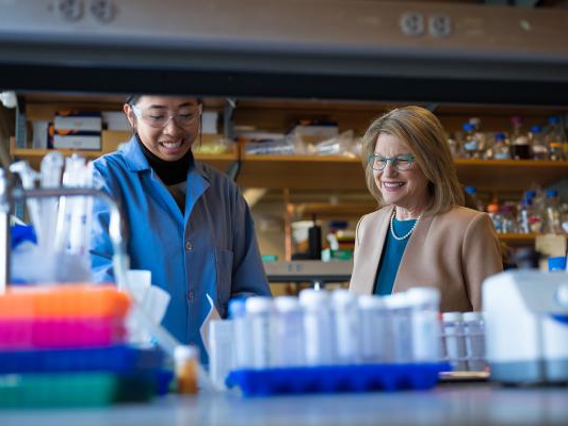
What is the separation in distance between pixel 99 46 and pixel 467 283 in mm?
1593

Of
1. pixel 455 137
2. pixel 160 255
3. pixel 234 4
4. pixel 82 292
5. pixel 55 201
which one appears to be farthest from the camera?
pixel 455 137

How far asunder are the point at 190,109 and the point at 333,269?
185cm

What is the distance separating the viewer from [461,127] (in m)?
4.45

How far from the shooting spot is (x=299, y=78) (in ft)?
2.67

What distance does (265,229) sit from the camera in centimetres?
647

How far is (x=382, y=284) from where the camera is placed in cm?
228

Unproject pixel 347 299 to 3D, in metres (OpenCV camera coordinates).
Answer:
(0.08, 0.11, 1.06)

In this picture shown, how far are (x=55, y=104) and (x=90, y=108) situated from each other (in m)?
0.16

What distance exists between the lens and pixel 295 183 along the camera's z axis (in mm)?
4398

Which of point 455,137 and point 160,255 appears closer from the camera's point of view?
point 160,255

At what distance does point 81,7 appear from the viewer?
2.39 ft

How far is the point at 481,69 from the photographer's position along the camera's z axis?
826 mm

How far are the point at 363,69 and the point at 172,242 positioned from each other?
129 cm

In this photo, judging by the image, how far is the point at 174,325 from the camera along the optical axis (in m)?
1.99

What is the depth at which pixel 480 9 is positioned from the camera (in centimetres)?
78

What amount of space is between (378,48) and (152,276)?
4.38 feet

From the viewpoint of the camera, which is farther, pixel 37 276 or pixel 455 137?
pixel 455 137

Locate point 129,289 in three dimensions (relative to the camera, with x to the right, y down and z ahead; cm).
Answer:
(-23, 11, 119)

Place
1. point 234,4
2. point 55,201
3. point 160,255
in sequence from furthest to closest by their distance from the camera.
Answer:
point 160,255
point 55,201
point 234,4

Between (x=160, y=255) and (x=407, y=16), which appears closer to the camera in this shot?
(x=407, y=16)

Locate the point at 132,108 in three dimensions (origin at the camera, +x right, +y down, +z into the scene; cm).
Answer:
(-40, -27, 211)

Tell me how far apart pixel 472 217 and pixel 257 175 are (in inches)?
80.9
